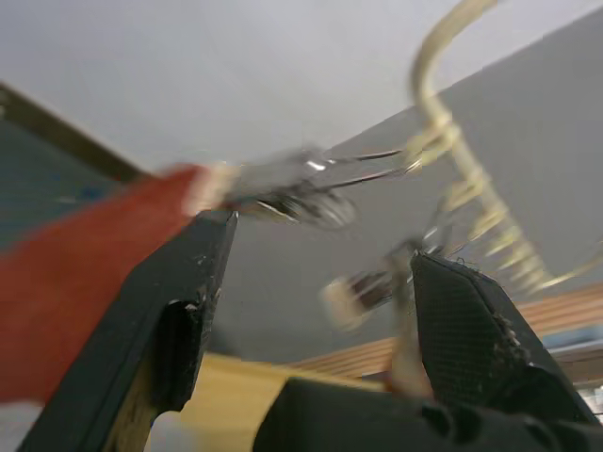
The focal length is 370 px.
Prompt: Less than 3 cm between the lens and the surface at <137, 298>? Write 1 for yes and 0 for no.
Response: 0

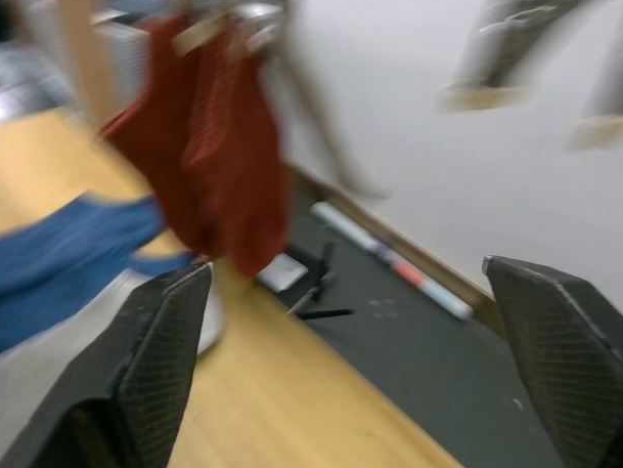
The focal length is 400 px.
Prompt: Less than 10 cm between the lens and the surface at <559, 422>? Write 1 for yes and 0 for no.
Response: 1

